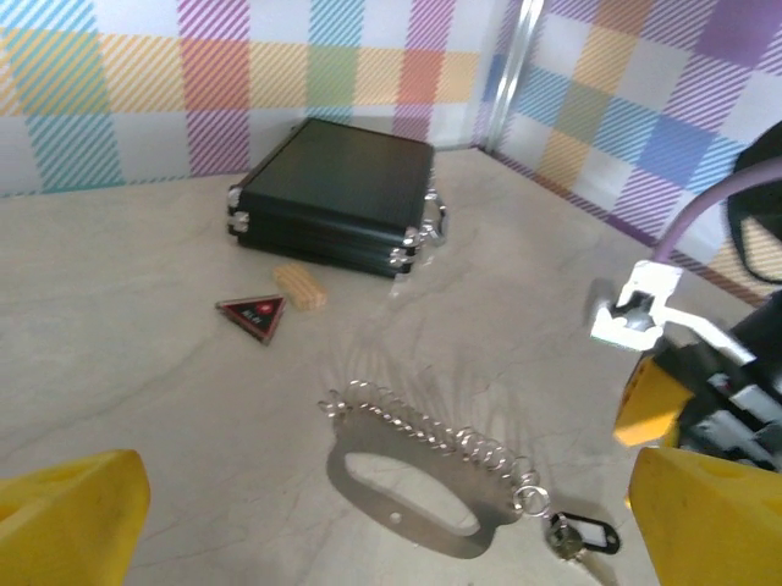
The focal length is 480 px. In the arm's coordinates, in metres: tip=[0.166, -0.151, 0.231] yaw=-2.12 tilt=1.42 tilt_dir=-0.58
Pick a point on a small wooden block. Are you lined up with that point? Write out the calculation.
Small wooden block: at (295, 280)
Where the gripper would land if it went straight down: below the picture
Offset right in the picture ≈ -0.054 m
Offset up in the picture ≈ 0.349 m
Picture right, in the arm's axes = (cos(yaw), sin(yaw)) = (cos(-2.12), sin(-2.12)) = (-0.522, -0.853)
Picture up, in the arm's axes = (-sin(yaw), cos(yaw)) = (0.853, -0.522)
Move = offset right * picture right + offset up * picture up = -0.054 * (-0.522, -0.853) + 0.349 * (0.853, -0.522) = (0.326, -0.136) m
New position = tip + move = (0.166, -0.151) + (0.326, -0.136) = (0.492, -0.287) m
Distance to move = sqrt(0.326^2 + (-0.136)^2) = 0.353 m
Lined up (within 0.02 m)? 0.353 >= 0.02, so no
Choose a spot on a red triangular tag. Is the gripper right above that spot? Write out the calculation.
Red triangular tag: at (257, 314)
Where the gripper would land if it went straight down: below the picture
Offset right in the picture ≈ -0.081 m
Offset up in the picture ≈ 0.296 m
Picture right, in the arm's axes = (cos(yaw), sin(yaw)) = (cos(-2.12), sin(-2.12)) = (-0.522, -0.853)
Picture up, in the arm's axes = (-sin(yaw), cos(yaw)) = (0.853, -0.522)
Move = offset right * picture right + offset up * picture up = -0.081 * (-0.522, -0.853) + 0.296 * (0.853, -0.522) = (0.295, -0.085) m
New position = tip + move = (0.166, -0.151) + (0.295, -0.085) = (0.461, -0.236) m
Distance to move = sqrt(0.295^2 + (-0.085)^2) = 0.307 m
Lined up (within 0.02 m)? 0.307 >= 0.02, so no
